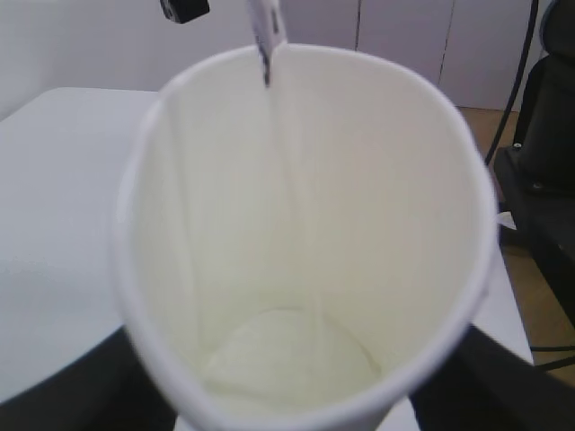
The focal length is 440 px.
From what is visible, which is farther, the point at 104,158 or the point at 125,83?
the point at 125,83

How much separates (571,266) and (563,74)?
0.545ft

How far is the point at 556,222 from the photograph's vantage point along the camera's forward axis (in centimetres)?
39.4

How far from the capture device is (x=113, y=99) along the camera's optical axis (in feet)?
2.209

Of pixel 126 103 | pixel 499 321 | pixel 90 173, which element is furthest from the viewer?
pixel 126 103

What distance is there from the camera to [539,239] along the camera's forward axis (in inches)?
15.29

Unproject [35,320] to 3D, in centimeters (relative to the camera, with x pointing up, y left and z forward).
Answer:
(-9.1, 19.2, 34.0)

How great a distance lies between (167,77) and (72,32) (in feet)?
0.498

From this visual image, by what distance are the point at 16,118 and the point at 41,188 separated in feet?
0.689

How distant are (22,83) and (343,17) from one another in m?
1.677

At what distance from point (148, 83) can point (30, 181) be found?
1.027ft

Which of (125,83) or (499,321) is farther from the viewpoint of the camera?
(125,83)

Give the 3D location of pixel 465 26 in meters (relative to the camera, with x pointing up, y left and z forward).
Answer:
(0.774, -0.790, 1.977)

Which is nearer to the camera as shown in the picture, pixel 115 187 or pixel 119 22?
pixel 115 187

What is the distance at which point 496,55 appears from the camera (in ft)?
6.623

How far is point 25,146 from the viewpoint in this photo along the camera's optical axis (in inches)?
22.04

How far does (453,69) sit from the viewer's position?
2102 millimetres

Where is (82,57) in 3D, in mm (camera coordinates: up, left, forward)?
(229, 329, 714)

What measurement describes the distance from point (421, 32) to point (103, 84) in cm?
168.4

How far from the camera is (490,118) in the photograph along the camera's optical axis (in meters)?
2.180

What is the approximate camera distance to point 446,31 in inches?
79.08

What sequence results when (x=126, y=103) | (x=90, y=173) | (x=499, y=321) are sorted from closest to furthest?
1. (x=499, y=321)
2. (x=90, y=173)
3. (x=126, y=103)

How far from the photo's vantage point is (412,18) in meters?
2.004
